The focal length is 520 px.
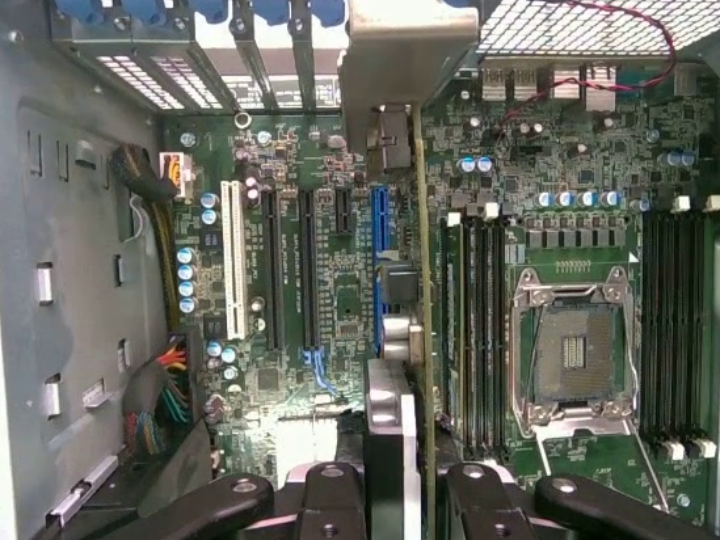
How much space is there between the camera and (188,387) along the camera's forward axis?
27.1 cm

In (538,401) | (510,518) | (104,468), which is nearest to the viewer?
(510,518)

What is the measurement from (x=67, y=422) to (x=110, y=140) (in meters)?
0.119

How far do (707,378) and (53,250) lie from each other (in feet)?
1.175

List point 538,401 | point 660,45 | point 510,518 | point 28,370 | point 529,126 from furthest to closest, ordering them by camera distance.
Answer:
point 538,401
point 529,126
point 660,45
point 28,370
point 510,518

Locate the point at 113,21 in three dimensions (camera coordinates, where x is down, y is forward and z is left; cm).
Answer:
(-8.4, 17.5, 8.3)

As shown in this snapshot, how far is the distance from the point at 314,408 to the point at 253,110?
0.171 metres

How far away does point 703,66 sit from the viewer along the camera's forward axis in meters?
0.271

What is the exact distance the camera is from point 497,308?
301 mm

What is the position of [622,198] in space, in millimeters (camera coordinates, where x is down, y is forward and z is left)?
(-43, 305, -157)

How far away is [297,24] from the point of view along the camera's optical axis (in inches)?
7.12

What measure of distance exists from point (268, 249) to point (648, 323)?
229mm

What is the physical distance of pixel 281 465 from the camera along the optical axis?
29.6 centimetres

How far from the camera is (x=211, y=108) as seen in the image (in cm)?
27.3

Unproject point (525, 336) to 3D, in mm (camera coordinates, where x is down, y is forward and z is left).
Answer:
(39, 305, -98)

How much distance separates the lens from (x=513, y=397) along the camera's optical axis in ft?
1.003

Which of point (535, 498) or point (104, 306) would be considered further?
point (104, 306)

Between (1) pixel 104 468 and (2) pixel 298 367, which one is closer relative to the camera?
(1) pixel 104 468

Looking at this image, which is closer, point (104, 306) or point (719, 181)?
point (104, 306)

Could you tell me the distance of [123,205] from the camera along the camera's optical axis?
0.789 ft

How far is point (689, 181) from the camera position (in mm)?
306

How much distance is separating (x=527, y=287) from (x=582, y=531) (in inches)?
8.64

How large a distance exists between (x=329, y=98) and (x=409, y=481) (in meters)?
0.205
